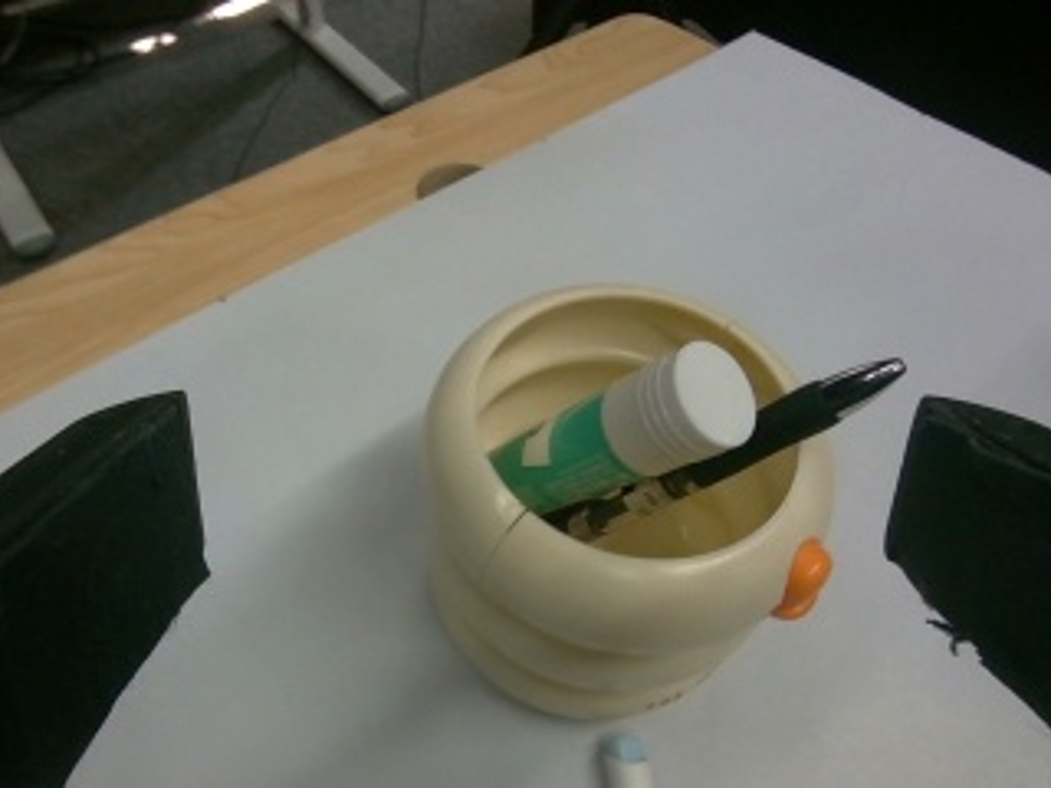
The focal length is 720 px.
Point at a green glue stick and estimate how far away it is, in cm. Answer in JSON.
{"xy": [671, 415], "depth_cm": 15.6}
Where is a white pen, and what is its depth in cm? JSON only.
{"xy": [622, 746], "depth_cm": 21.0}
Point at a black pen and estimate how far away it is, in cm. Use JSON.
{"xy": [812, 408], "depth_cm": 16.1}
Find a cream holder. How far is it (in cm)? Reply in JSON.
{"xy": [596, 625], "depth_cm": 15.6}
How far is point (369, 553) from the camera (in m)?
0.255
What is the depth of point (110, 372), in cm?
30.1
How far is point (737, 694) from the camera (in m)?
0.229
